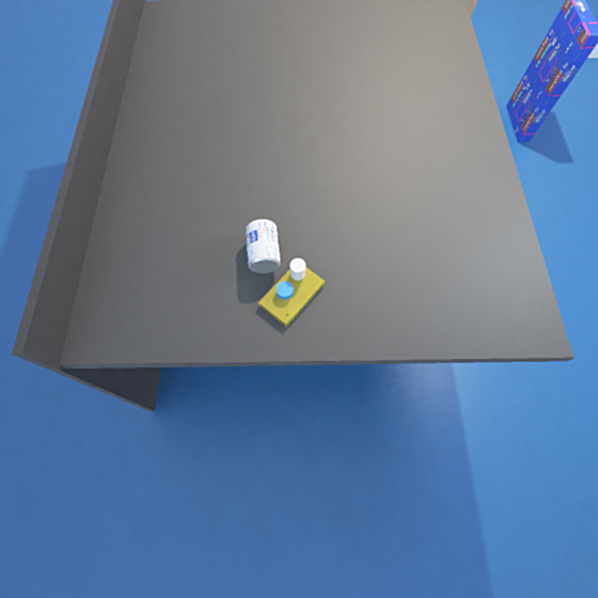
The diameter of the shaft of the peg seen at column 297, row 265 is 34 millimeters.
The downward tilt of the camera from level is 66°.
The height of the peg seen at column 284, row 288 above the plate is 18 millimeters.
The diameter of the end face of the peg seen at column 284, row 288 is 38 millimeters.
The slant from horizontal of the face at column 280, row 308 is 0°.
